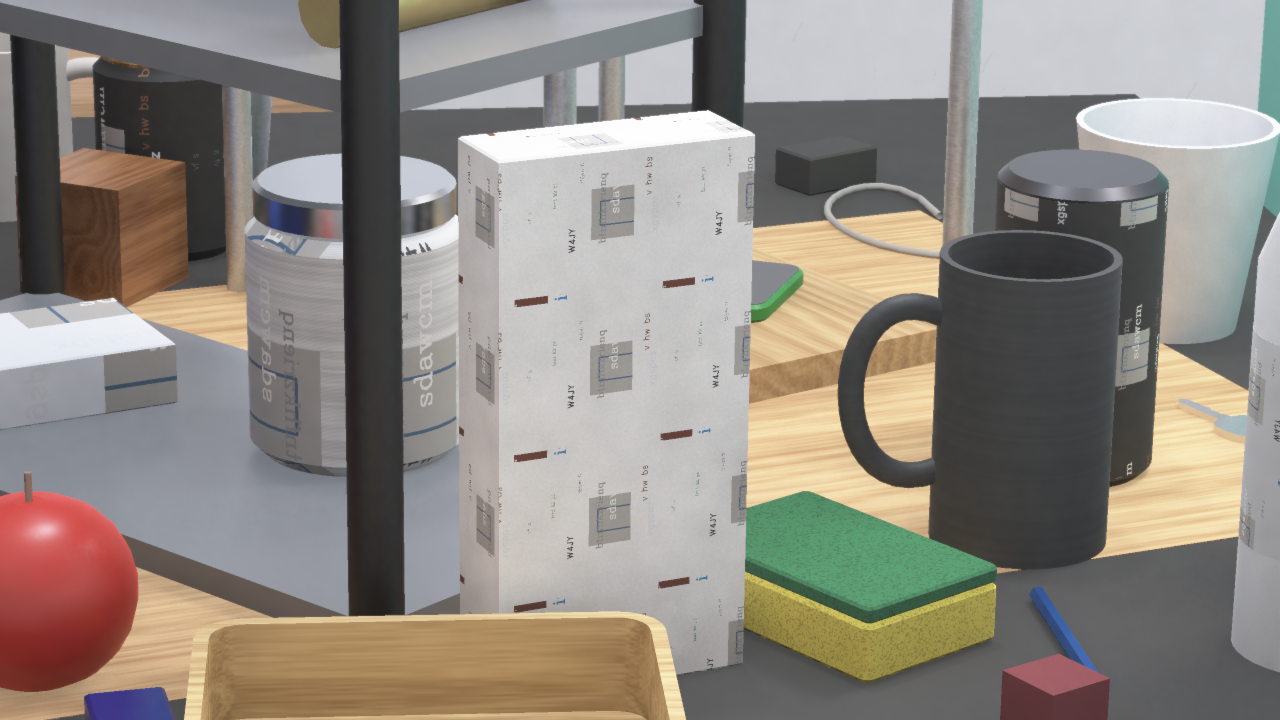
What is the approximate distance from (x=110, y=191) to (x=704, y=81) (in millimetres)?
389

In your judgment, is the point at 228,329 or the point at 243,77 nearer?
the point at 243,77

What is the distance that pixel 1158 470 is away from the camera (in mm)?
1368

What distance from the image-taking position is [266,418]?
4.332 feet

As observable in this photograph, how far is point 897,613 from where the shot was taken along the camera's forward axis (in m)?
1.16

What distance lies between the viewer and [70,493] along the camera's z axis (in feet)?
4.26

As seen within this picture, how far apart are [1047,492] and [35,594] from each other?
37.3 cm

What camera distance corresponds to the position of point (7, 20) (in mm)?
1232

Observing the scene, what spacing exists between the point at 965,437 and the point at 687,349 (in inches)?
6.55

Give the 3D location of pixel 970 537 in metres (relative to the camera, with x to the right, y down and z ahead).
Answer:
(0.122, 0.065, 1.269)

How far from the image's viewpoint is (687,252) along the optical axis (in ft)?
3.68

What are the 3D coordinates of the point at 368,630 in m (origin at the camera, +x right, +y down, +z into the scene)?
(-0.088, 0.088, 1.118)

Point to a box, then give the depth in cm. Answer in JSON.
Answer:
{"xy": [608, 374], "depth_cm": 112.3}

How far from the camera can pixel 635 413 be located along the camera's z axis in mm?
1131

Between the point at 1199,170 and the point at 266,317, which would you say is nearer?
the point at 266,317

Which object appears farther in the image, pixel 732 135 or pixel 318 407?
pixel 318 407

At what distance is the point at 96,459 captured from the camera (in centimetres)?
133.3

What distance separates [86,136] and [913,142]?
0.44 m
